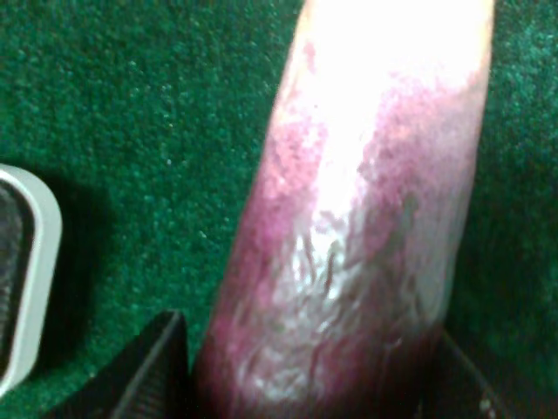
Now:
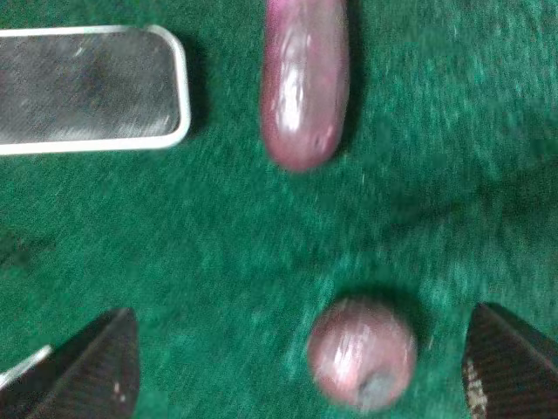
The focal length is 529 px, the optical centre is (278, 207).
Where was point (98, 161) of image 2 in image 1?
out of view
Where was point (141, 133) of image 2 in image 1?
out of view
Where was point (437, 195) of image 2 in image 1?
out of view
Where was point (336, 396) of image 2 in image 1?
out of view
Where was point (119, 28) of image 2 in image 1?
out of view
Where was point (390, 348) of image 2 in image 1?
out of view
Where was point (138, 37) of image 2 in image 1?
out of view
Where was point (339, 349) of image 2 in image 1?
out of view
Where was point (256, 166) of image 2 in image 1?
out of view
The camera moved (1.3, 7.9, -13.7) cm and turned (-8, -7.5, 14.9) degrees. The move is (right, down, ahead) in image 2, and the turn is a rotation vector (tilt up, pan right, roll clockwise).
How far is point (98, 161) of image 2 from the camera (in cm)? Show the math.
Match in image 1: out of view, so can't triangulate
Estimated depth ≈ 29.8 cm
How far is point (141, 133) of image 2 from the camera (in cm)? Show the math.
Match in image 1: out of view, so can't triangulate
Estimated depth ≈ 27.1 cm
